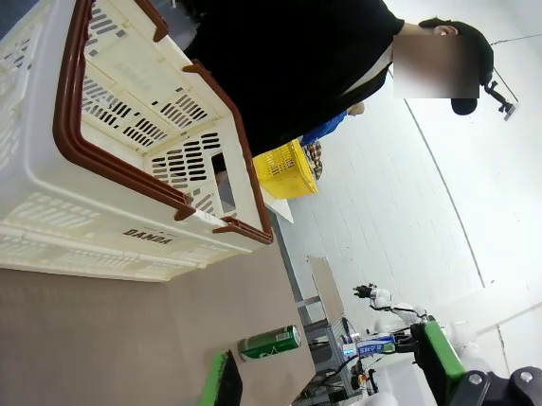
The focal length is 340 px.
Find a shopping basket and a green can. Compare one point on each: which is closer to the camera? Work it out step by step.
Shopping basket: at (105, 189), depth ≈ 19.8 cm
Green can: at (270, 342), depth ≈ 69.1 cm
Comparison: 19.8 < 69.1
Closer: shopping basket
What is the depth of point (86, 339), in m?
0.33
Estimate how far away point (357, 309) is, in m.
4.75
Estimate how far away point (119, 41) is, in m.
0.32
